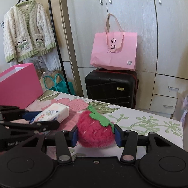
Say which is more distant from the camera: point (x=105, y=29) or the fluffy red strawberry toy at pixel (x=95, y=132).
It would be point (x=105, y=29).
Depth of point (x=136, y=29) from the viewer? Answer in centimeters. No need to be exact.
It's roughly 62 cm from the lens.
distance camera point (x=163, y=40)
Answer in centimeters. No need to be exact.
It's roughly 57 cm from the lens.
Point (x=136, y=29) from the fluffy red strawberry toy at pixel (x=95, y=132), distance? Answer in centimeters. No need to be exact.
Straight line: 77 cm.
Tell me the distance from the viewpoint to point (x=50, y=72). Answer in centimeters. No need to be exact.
I'd say 116 cm.
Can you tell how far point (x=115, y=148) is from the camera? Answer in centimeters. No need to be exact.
I'd estimate 15 cm.
